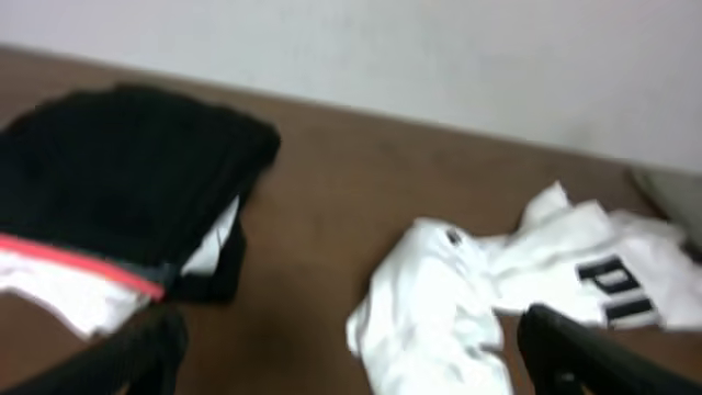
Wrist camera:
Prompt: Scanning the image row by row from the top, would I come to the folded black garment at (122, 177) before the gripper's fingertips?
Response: Yes.

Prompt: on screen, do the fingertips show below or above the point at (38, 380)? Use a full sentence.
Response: In the frame, the fingertips are above the point at (38, 380).

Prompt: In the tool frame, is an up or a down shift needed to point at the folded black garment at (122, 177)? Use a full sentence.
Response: To aim directly at the folded black garment at (122, 177), the end effector must shift, in its own frame, down.

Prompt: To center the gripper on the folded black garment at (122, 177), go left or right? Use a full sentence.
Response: Measured against the claw, the folded black garment at (122, 177) lies left.

